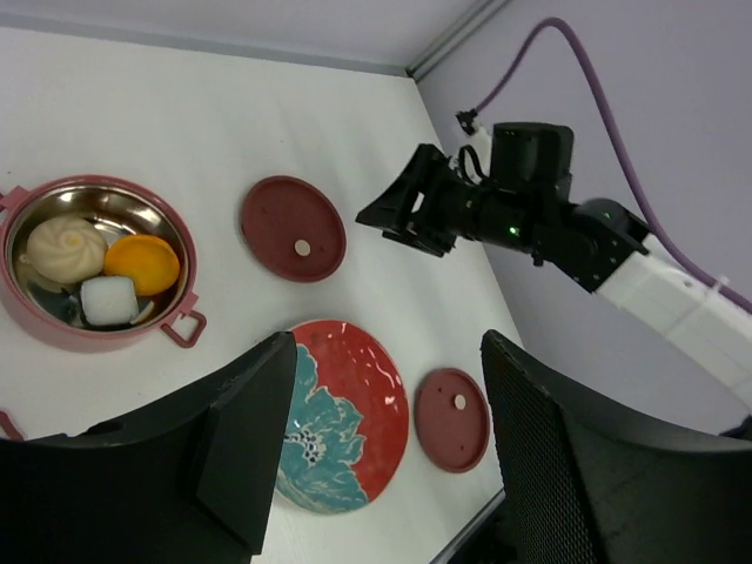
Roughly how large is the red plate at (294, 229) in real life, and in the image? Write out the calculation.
Actual span ≈ 14.3 cm
Edges: (252, 188), (334, 270)
Apparent span = √((334 − 252)² + (270 − 188)²) = 116 px
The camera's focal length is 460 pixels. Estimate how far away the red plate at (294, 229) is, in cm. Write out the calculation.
Depth = focal length × actual span / apparent span = 460 × 14.3 / 116 = 56.7 cm
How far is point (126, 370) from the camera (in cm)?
41.9
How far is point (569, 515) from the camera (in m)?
0.08
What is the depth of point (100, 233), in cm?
40.9
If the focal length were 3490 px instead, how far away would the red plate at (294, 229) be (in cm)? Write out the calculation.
Depth = focal length × actual span / apparent span = 3490 × 14.3 / 116 = 430.2 cm
